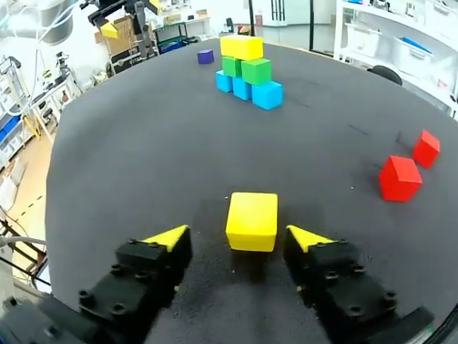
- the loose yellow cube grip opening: 2.9 centimeters
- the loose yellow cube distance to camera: 10.7 centimeters
